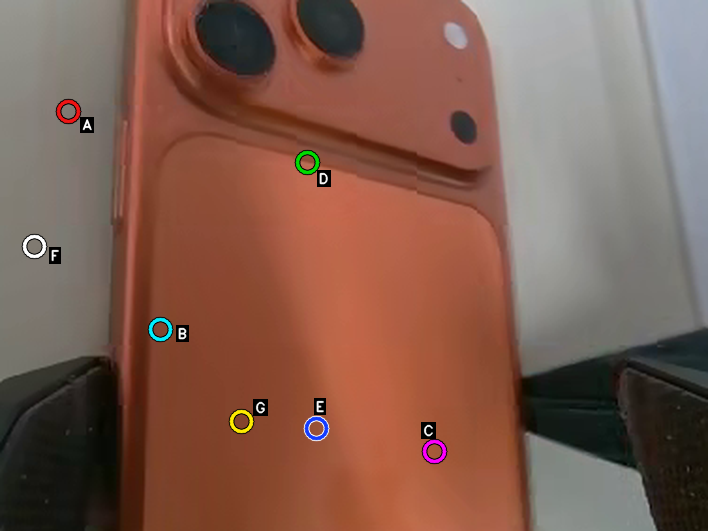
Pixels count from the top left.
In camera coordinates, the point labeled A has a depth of 109 mm.
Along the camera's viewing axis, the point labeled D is 115 mm out.
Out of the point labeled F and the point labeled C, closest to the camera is the point labeled F.
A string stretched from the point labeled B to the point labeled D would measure 37 mm.
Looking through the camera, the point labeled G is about 98 mm away.
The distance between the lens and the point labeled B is 93 mm.
